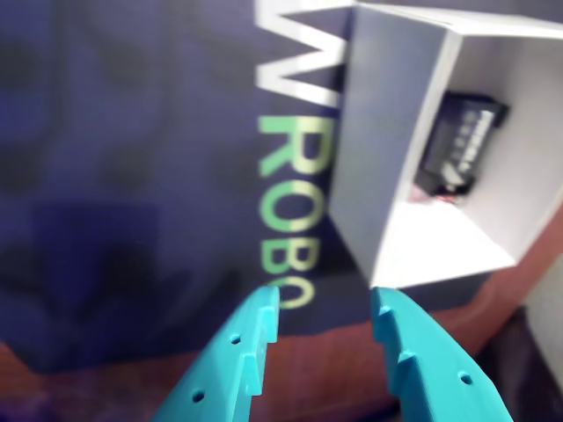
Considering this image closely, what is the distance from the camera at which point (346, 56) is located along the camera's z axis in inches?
6.38

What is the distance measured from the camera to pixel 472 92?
0.197 metres

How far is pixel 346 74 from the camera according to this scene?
16.7 centimetres

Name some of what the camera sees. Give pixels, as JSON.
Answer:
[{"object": "white box", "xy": [379, 166]}, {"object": "small black battery pack", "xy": [460, 146]}]
